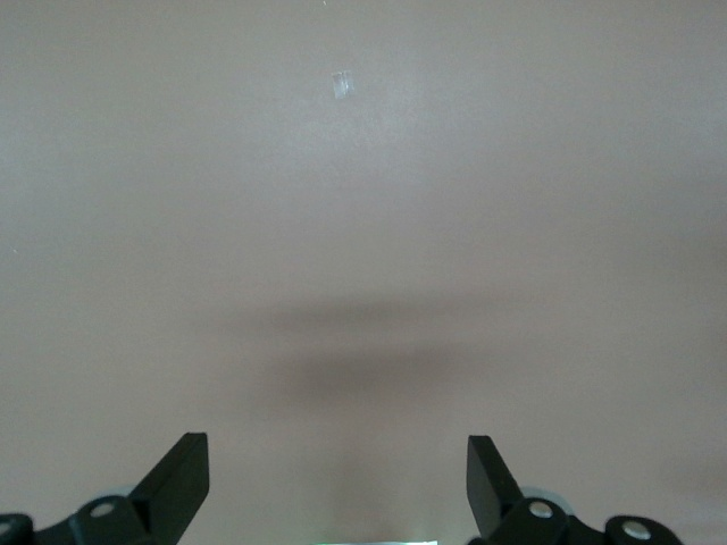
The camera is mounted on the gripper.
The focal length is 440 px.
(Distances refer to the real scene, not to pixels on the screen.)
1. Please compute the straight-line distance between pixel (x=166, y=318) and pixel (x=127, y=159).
8.3 inches.
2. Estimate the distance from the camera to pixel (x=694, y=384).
23.9 inches.
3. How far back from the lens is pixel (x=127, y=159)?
21.8 inches.
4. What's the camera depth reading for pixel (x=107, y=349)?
23.8 inches.
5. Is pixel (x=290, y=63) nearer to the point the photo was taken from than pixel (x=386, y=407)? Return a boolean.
True
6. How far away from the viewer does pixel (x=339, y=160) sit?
21.7 inches.
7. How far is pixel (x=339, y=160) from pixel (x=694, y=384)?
22.7 inches.
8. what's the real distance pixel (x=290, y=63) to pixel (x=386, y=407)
18.3 inches.
